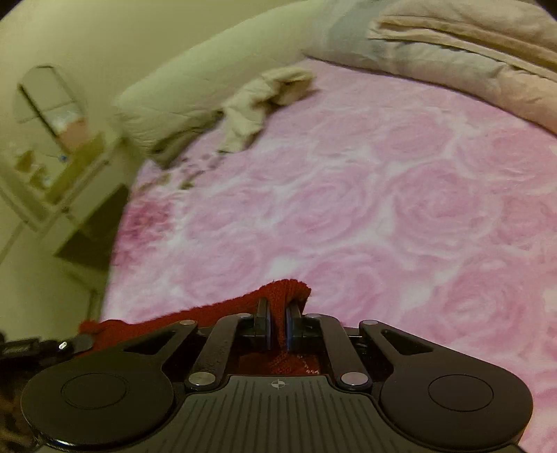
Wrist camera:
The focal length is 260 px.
Which of these two is further from the camera: the spot at (229, 33), the spot at (258, 82)?
Answer:
the spot at (229, 33)
What's the range from the camera to the spot at (408, 262)? Roughly is fine. Don't use digits.
Answer:
two hundred six millimetres
Which sits closer to the camera, the spot at (400, 63) or the spot at (429, 299), in this frame?
Answer:
the spot at (429, 299)
please estimate depth for the spot at (387, 443)
Roughly is fine. Don't use digits.
Answer:
thirty-five millimetres
please estimate depth for the spot at (220, 32)
Roughly is fine. Don't use digits.
Answer:
eight hundred seventy-two millimetres
Roughly how far is the spot at (408, 262) from the spot at (220, 32) in the actual scene? Roughly is fine. Don't use digits.
Answer:
one thousand two hundred nineteen millimetres
